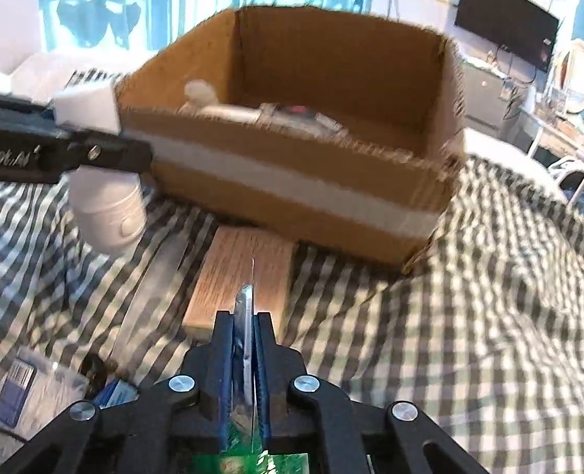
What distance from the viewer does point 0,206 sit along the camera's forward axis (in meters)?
0.221

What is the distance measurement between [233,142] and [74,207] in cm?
10.3

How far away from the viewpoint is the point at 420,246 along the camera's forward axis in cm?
22.0

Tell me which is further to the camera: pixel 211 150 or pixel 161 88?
pixel 161 88

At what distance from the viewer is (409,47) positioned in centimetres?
28.1

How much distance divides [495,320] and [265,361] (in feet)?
0.666

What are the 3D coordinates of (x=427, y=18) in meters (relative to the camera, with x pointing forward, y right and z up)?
(1.513, 0.892, 1.315)

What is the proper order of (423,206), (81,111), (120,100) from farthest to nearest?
(120,100) > (423,206) > (81,111)

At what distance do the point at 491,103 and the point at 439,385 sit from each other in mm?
1801

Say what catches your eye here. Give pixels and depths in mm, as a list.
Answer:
- box [295, 186]: 206 mm
- thin silver blister pack [244, 305]: 109 mm
- blue-and-white packet [34, 388]: 138 mm
- flat brown printed carton [243, 274]: 237 mm

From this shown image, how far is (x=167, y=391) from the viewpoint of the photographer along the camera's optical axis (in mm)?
68

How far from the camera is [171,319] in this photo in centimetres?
22.1

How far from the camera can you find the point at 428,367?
0.181 meters

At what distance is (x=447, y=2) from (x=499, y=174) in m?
1.841

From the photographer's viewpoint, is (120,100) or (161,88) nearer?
(120,100)

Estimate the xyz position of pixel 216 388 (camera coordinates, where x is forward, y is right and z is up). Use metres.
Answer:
(0.071, -0.017, -0.037)

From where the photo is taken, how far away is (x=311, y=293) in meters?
0.258

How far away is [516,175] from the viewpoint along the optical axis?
34.1 centimetres
